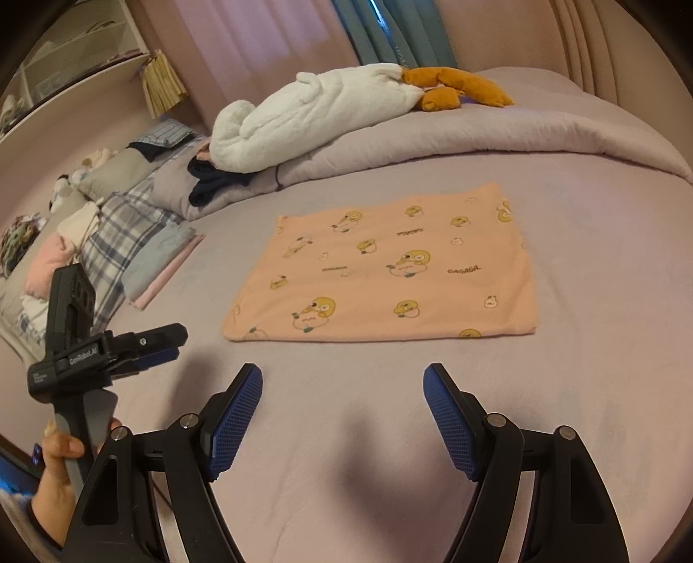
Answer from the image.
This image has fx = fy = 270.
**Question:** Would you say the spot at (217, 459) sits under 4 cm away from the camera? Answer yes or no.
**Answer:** no

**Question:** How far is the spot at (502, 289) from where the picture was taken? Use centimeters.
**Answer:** 20.5 cm

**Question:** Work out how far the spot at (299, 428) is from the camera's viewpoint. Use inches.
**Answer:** 8.0 in

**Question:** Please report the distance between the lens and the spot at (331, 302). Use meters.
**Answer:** 0.278 m

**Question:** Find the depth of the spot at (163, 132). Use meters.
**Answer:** 0.931 m

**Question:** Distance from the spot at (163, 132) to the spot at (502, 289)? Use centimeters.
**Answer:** 157.2 cm

